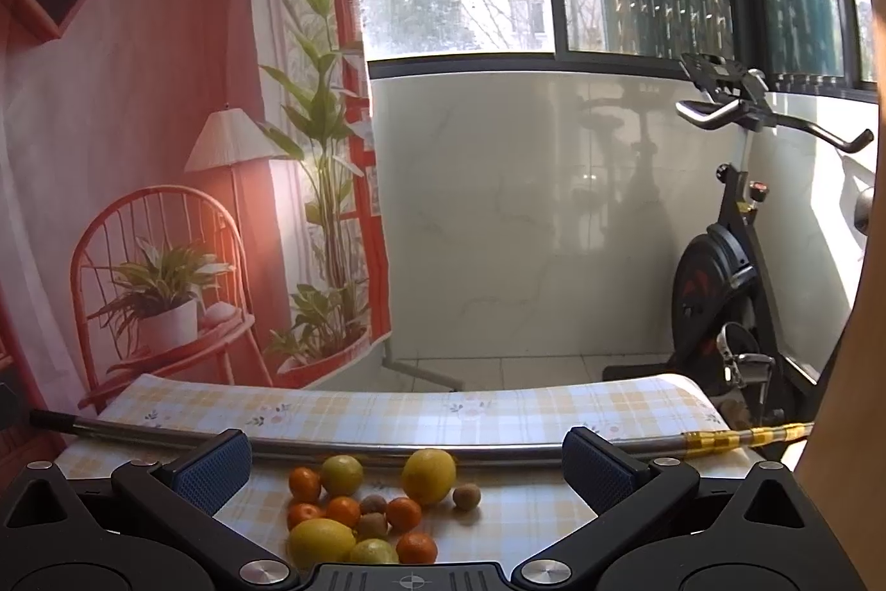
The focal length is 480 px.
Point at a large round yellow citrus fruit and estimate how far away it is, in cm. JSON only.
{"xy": [429, 471], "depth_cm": 46.8}
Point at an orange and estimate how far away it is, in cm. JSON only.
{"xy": [415, 547], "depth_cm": 39.6}
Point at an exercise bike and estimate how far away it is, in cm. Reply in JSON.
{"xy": [722, 344], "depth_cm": 78.6}
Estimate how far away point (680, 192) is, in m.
1.38
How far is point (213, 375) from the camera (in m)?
1.01
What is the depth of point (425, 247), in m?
1.55
